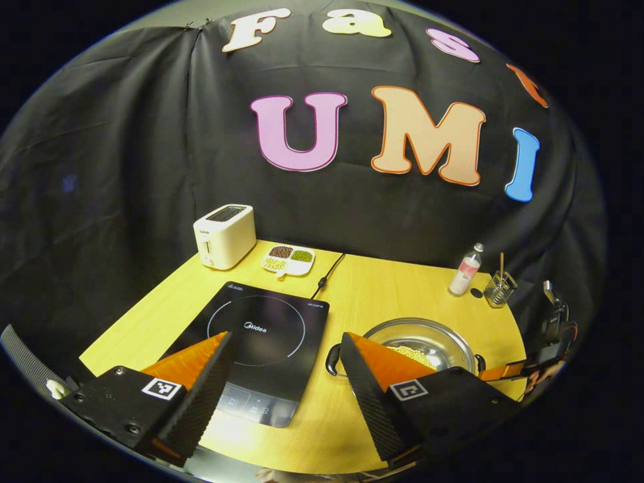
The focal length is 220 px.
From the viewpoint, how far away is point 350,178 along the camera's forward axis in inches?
23.51

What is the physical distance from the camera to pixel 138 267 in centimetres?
56.8

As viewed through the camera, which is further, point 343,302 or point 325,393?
point 343,302

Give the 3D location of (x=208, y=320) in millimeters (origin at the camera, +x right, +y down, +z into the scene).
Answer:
(-219, 180, 353)

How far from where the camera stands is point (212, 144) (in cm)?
63.1

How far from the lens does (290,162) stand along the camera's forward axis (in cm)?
60.9

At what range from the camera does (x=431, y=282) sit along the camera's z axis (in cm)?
60.7

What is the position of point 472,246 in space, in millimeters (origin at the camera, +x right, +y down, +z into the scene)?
(529, 15, 611)

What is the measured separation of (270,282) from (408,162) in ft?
1.760

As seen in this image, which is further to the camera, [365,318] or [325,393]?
[365,318]

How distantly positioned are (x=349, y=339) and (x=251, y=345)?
0.879 feet

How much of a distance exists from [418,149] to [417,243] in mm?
332

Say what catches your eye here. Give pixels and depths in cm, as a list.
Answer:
- toaster (225, 235): 54.2 cm
- induction cooktop (261, 336): 34.7 cm

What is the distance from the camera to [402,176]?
55.3cm

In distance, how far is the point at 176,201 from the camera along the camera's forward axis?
0.679 meters

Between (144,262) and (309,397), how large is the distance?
0.758 m

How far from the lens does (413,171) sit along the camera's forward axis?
0.535 metres

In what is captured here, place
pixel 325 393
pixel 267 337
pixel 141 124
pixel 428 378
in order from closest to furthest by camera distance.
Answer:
pixel 428 378 < pixel 325 393 < pixel 267 337 < pixel 141 124
